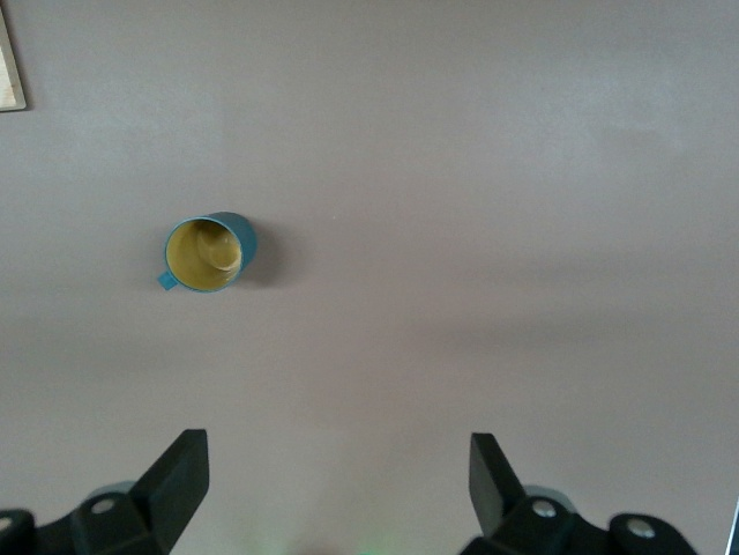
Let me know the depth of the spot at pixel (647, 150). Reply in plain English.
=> The spot at pixel (647, 150) sits 56.0 cm from the camera.
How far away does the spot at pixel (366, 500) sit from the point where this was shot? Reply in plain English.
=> Seen from the camera, the spot at pixel (366, 500) lies at a depth of 66.6 cm.
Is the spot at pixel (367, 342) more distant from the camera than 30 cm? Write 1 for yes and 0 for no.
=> 1
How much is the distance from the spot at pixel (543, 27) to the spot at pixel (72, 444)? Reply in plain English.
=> A straight line from the spot at pixel (543, 27) to the spot at pixel (72, 444) would be 82.1 cm long.
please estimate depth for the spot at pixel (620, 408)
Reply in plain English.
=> Measured from the camera, the spot at pixel (620, 408) is 64.9 cm away.
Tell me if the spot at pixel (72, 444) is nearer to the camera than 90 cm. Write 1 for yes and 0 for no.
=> 1
